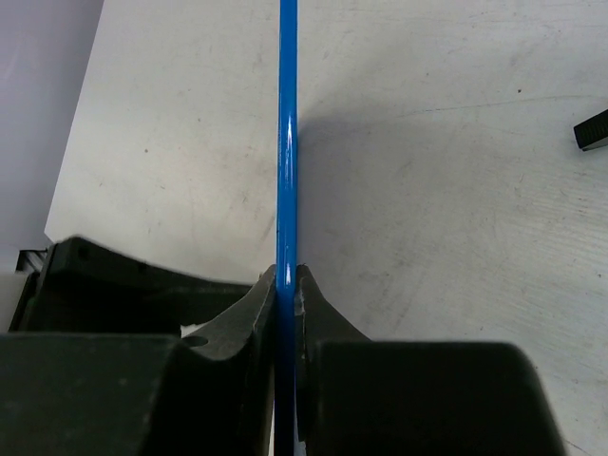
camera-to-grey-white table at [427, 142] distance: 26.5 cm.
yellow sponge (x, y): Not found.
